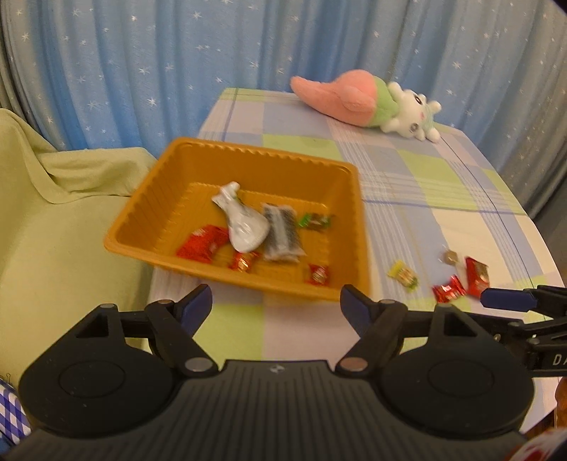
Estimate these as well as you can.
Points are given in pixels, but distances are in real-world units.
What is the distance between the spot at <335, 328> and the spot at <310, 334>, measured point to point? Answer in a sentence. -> That's roughly 29 mm.
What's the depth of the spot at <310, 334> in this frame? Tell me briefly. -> 262 mm from the camera.
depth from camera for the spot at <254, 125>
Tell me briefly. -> 528 mm.
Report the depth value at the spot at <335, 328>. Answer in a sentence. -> I'd say 268 mm.
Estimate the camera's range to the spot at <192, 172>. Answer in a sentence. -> The camera is 382 mm from the spot at <192, 172>.
